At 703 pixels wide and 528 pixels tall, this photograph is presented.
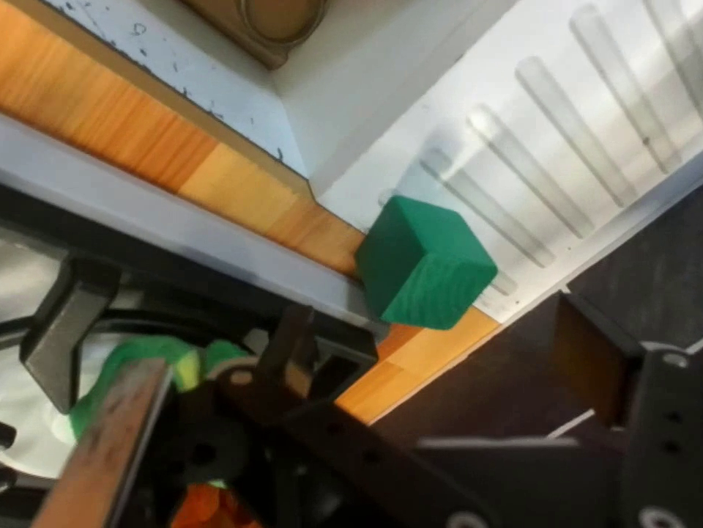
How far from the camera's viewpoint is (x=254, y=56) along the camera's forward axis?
0.222 meters

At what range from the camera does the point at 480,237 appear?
0.192 meters

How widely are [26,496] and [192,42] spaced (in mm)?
168

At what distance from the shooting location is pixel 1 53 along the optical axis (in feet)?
0.379

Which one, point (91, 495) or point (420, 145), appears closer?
point (91, 495)

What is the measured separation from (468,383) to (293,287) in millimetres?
108

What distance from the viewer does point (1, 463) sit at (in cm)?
16.8

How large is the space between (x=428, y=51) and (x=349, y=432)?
11.5 cm

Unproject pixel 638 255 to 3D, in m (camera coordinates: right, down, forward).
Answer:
(0.109, -0.003, 0.204)

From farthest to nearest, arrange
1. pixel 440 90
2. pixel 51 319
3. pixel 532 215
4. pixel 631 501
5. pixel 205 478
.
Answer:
pixel 532 215 → pixel 440 90 → pixel 51 319 → pixel 205 478 → pixel 631 501

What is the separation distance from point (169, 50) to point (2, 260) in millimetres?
77

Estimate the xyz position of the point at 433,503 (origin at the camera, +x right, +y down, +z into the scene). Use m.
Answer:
(0.011, 0.033, 0.073)

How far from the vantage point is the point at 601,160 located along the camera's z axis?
0.589 ft

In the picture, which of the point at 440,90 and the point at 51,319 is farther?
the point at 440,90

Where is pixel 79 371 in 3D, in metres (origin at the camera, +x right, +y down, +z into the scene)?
(-0.073, 0.029, 0.143)

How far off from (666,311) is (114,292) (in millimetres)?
179

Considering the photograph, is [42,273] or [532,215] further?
[532,215]

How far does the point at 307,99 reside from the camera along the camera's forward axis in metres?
0.197

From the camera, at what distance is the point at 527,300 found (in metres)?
0.223

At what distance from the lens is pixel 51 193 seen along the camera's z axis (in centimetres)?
12.4

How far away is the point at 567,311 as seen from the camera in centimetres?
15.3

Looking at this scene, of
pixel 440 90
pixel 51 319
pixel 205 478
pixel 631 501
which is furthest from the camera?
pixel 440 90

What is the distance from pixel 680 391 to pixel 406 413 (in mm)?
164
